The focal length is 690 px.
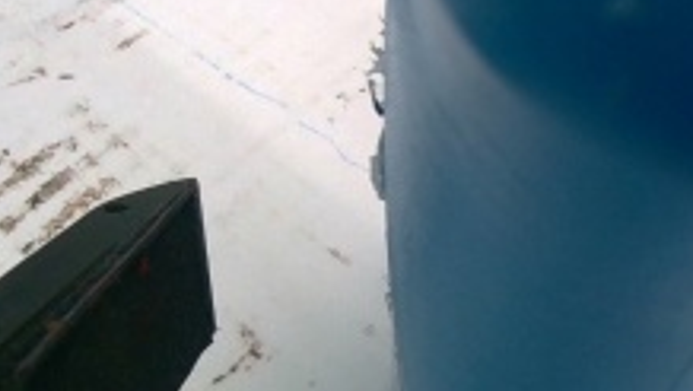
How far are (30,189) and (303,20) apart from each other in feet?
0.328

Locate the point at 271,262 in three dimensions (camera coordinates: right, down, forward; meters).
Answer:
(-0.019, 0.017, 0.187)

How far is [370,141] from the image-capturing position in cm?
20.9

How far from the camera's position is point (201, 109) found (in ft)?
0.730

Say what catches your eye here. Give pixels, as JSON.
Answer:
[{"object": "bottle", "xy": [621, 309]}]

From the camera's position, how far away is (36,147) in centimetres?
21.8

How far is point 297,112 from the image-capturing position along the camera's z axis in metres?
0.219

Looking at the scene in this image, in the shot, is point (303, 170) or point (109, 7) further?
point (109, 7)

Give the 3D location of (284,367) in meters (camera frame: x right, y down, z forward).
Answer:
(-0.014, 0.040, 0.169)

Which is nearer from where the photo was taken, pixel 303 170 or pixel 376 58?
pixel 303 170

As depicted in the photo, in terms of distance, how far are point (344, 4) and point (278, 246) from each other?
0.102m

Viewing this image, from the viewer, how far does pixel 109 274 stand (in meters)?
0.075

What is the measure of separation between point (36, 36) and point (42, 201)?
0.073 metres

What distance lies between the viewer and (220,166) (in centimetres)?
20.8

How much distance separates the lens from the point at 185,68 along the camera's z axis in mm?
234

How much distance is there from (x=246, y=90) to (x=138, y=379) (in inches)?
6.07

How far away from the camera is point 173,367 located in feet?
0.298
